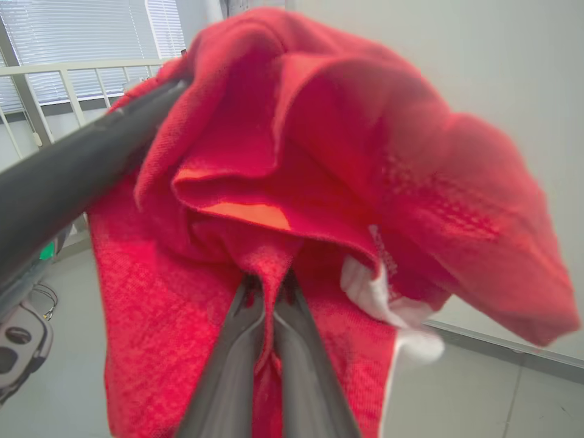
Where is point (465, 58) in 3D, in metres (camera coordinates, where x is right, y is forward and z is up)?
(0.301, 0.561, 0.280)

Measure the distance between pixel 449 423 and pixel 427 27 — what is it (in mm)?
688

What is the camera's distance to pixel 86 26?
1.021m

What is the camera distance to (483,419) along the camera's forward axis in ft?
1.574

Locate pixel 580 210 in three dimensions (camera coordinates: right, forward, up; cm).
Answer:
(48.7, 53.0, 1.3)

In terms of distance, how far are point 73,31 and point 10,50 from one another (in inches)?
8.34

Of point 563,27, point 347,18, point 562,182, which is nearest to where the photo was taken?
point 563,27

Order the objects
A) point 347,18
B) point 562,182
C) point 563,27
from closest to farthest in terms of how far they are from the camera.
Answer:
point 563,27 < point 562,182 < point 347,18

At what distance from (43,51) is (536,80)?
4.402 ft

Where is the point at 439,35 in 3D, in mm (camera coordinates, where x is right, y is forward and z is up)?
(261, 570, 325)

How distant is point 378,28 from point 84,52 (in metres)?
1.017

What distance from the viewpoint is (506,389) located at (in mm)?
520

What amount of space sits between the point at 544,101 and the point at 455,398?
1.690ft

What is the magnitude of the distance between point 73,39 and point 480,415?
152.4cm

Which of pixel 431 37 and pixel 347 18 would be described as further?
pixel 347 18

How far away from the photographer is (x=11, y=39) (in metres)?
0.876

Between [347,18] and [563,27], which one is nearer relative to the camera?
[563,27]

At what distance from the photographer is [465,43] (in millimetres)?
553

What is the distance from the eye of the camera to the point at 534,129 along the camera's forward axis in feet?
1.757

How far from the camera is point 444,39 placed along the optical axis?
1.867ft

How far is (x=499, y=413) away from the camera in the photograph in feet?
1.592

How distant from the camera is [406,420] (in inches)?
19.19

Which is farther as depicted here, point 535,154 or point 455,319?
point 455,319
